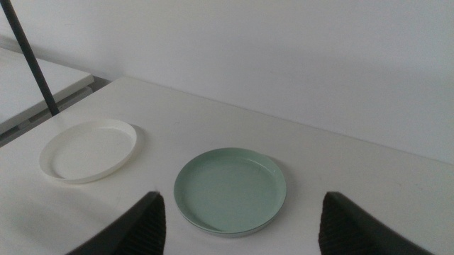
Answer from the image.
Question: Quick one: is the green bowl under 28 centimeters wide? Return a boolean.
Answer: true

Question: distance camera the green bowl
Answer: Depth: 53.4 centimeters.

